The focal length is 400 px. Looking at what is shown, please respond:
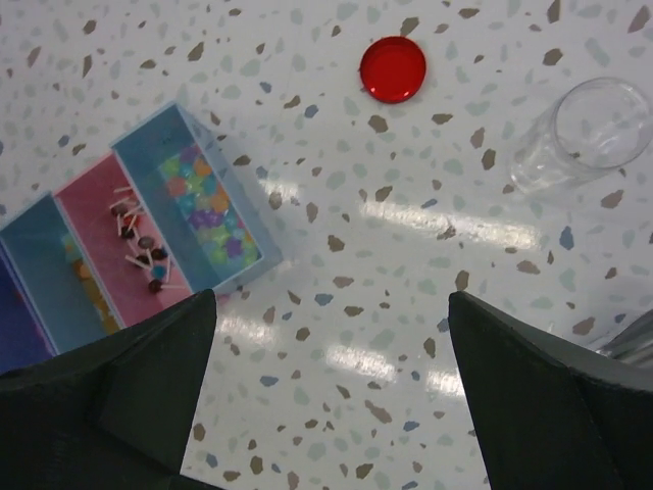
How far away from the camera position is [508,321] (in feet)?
0.37

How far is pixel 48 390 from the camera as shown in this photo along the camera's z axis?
63 millimetres

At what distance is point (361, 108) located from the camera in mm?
405

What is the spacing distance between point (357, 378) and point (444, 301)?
114mm

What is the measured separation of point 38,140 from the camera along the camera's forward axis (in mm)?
466

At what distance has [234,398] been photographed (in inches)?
16.45

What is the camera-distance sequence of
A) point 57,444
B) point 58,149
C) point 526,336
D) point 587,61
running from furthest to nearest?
point 58,149, point 587,61, point 526,336, point 57,444

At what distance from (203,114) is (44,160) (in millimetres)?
204

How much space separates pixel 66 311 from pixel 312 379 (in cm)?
26.2

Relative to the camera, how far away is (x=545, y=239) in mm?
373

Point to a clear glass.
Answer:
[587,134]

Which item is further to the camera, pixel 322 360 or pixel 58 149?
pixel 58 149

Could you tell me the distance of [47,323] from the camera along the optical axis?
0.38 meters

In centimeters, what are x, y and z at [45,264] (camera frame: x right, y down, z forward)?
(-30.3, 1.4, 41.6)

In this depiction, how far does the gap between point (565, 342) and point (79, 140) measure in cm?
52.4

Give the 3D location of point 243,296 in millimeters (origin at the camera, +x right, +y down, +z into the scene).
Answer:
(-95, 47, 419)

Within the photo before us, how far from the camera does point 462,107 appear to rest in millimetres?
388

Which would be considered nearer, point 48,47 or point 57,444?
point 57,444
